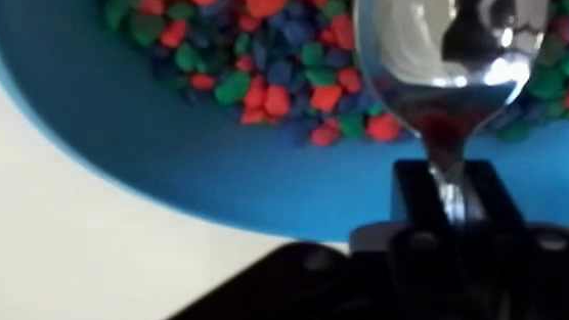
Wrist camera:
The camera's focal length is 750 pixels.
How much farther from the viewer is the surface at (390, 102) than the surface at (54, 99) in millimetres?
about 30mm
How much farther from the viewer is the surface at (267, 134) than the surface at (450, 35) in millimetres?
about 25mm
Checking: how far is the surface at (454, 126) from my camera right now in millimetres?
about 159mm
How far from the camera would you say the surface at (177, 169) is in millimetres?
about 164mm
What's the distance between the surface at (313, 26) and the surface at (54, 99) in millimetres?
about 60mm
